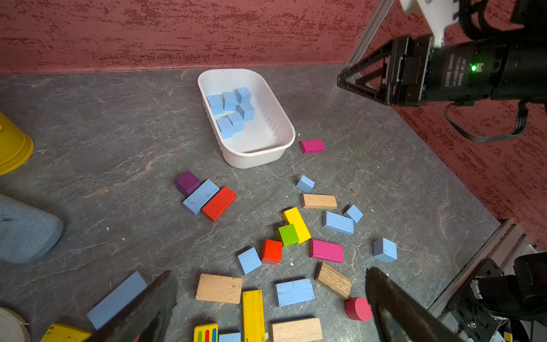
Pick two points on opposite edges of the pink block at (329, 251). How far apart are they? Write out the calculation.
Actual span ≈ 6.5 cm
Edge pixels: (310, 248), (343, 254)
Span in pixels = √((343 - 310)² + (254 - 248)²) = 34 px
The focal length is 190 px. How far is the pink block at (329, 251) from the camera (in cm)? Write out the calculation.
Depth = focal length · actual span / span in pixels = 190 · 6.5 / 34 = 36.3 cm
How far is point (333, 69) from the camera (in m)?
0.757
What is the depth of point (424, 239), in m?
0.443
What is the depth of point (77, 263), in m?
0.264
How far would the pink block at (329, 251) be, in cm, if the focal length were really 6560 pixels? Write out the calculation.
Depth = focal length · actual span / span in pixels = 6560 · 6.5 / 34 = 1254.1 cm
